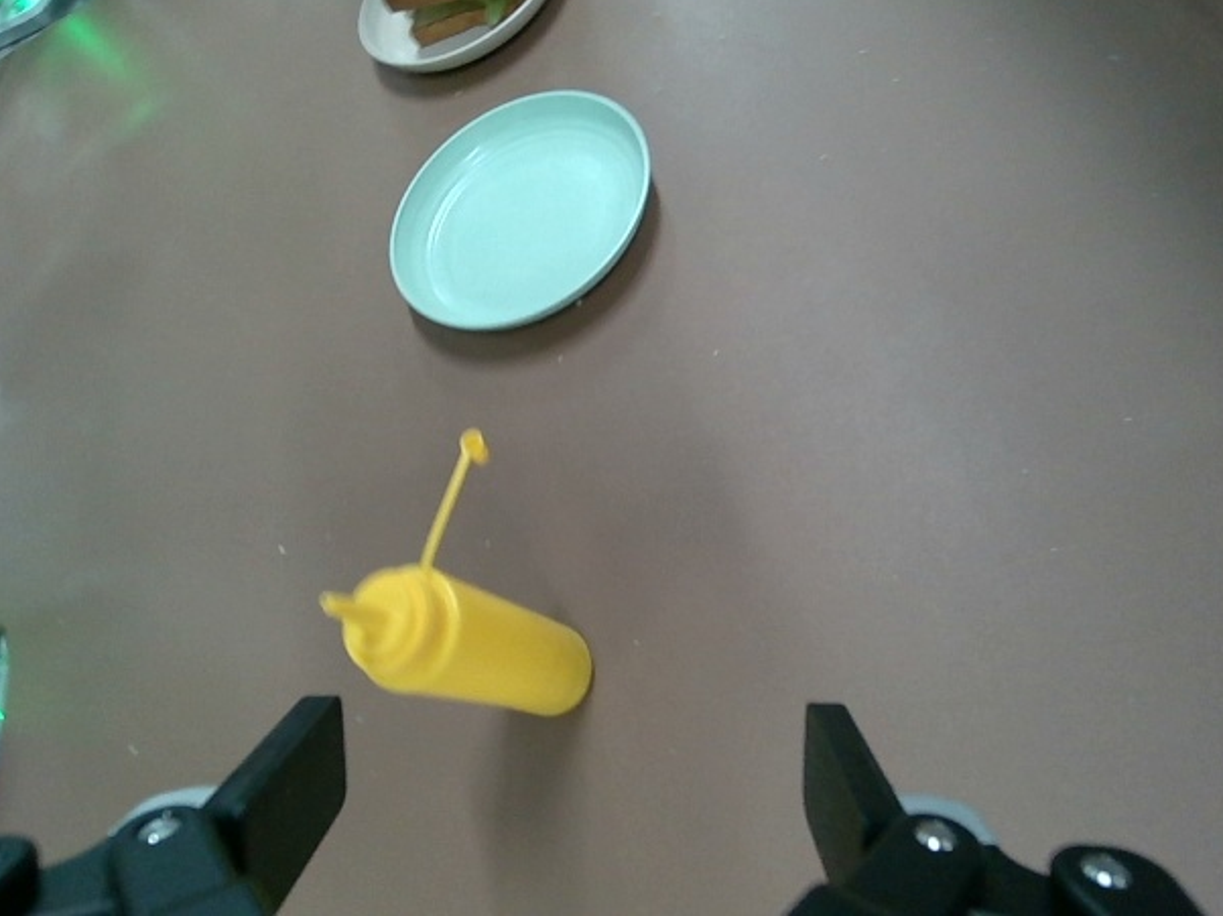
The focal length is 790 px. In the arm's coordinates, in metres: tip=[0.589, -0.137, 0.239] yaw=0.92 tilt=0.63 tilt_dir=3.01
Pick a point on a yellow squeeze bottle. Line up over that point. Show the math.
Yellow squeeze bottle: pixel (427, 632)
Where the gripper would land: (782, 750)
Error right in the image: about -0.100 m
Error up in the image: about 0.038 m
Image right, in the arm's axes = (cos(yaw), sin(yaw)) = (cos(0.92), sin(0.92)) = (0.606, 0.796)
Image up, in the arm's axes = (-sin(yaw), cos(yaw)) = (-0.796, 0.606)
Move = error right * image right + error up * image up = -0.100 * (0.606, 0.796) + 0.038 * (-0.796, 0.606) = (-0.091, -0.057) m
Target = tip + move = (0.589, -0.137) + (-0.091, -0.057) = (0.498, -0.194) m
Length of the move = sqrt((-0.091)^2 + (-0.057)^2) = 0.107 m
Already lined up (within 0.02 m)? 0.107 >= 0.02, so no
